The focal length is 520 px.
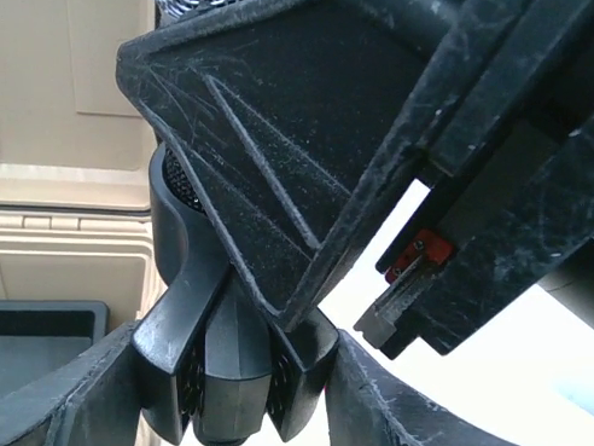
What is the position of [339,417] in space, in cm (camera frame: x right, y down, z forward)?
(1.0, 4.4, 11.6)

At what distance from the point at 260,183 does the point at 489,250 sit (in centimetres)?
4.8

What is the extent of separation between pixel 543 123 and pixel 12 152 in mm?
390

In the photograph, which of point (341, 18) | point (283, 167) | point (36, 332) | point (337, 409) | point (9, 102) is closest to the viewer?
point (341, 18)

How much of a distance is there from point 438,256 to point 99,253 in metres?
0.319

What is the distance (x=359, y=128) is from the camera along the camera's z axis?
85mm

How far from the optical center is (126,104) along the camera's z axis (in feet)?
1.202

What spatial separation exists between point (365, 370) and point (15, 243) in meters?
0.327

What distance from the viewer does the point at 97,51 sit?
0.343 meters

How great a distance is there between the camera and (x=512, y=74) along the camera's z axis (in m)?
0.055

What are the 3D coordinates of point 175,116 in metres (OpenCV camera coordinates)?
(-0.028, -0.024, 0.118)

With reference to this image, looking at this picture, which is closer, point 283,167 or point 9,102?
point 283,167

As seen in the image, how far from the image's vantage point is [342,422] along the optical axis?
0.114 meters

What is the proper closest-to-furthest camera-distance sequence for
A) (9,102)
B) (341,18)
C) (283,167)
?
1. (341,18)
2. (283,167)
3. (9,102)

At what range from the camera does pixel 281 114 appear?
0.096m

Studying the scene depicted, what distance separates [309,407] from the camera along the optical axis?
126 mm

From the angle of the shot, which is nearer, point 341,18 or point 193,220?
point 341,18

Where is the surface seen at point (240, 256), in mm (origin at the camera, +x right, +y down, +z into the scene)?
(-12, 7, 107)

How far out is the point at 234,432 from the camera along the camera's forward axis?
0.119 metres

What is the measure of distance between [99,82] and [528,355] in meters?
0.520

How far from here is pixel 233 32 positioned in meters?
0.096

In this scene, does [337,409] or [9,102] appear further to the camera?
[9,102]

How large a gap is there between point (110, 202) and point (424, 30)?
0.345m
